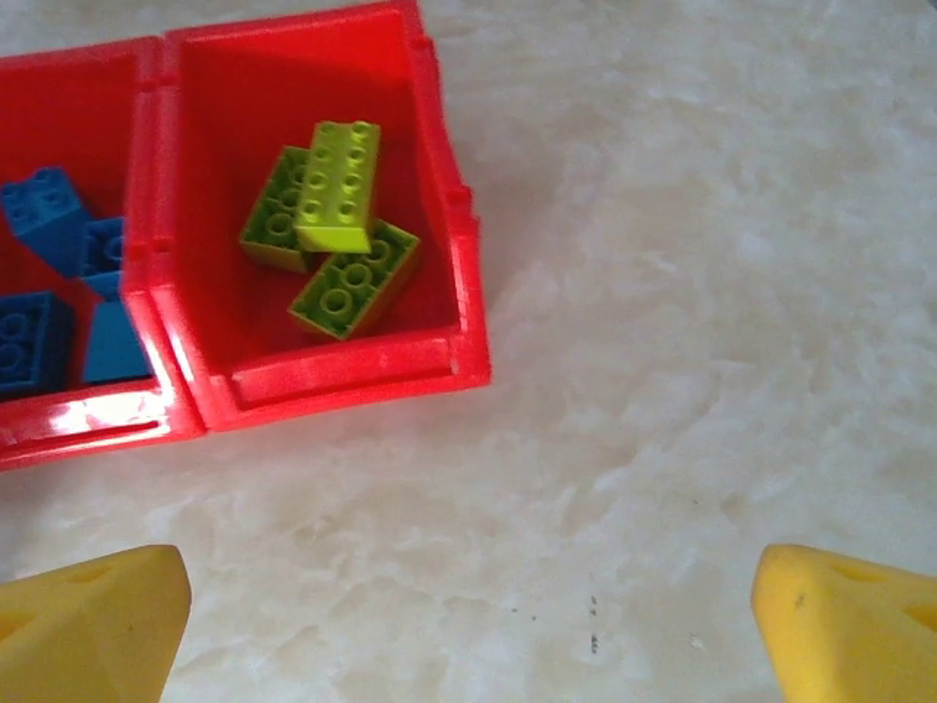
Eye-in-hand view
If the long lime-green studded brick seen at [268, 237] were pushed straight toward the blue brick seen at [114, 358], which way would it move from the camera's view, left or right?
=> left
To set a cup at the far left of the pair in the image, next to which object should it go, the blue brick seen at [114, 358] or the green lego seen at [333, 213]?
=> the blue brick
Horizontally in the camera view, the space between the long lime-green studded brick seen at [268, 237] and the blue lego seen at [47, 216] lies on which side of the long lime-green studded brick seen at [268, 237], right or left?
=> left
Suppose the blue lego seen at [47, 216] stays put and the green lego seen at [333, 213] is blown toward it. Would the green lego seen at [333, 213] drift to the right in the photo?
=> no
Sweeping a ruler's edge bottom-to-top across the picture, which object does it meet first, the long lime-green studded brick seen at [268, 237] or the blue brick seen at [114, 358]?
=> the blue brick
